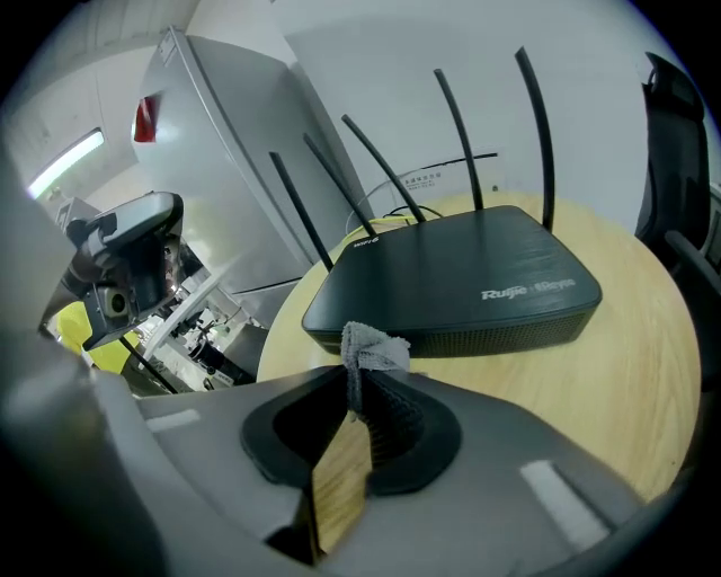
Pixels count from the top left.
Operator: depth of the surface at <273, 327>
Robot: I'd estimate 24.5 cm.
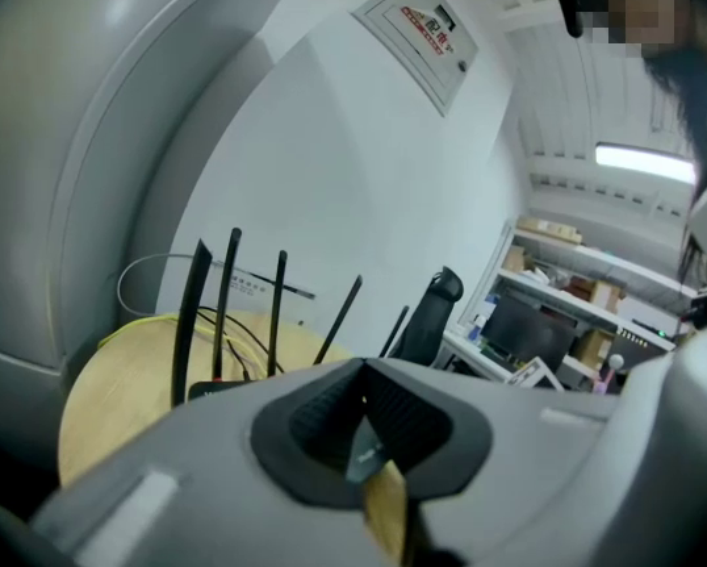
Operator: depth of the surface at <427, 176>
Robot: I'd estimate 58.5 cm.
